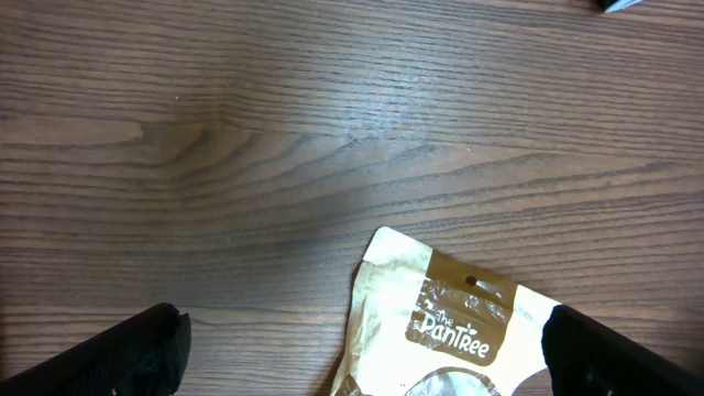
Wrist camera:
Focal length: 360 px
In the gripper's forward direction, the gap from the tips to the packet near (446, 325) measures 11cm.
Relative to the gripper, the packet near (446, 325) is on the right.
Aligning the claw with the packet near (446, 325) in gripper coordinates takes 6cm to the right and 11cm down.
